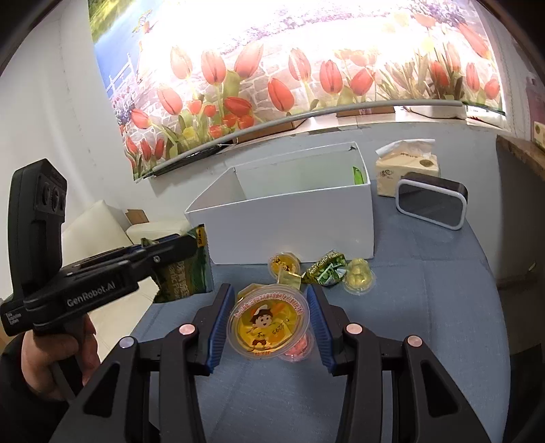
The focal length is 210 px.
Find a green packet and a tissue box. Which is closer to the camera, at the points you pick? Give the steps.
Green packet: at (328, 271), depth ≈ 26.0 cm
Tissue box: at (392, 166), depth ≈ 34.1 cm
Comparison: 26.0 < 34.1
Answer: green packet
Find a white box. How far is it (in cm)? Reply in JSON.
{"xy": [299, 202], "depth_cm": 25.7}
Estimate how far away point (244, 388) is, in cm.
18.9
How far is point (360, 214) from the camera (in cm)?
24.4
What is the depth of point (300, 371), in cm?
19.0
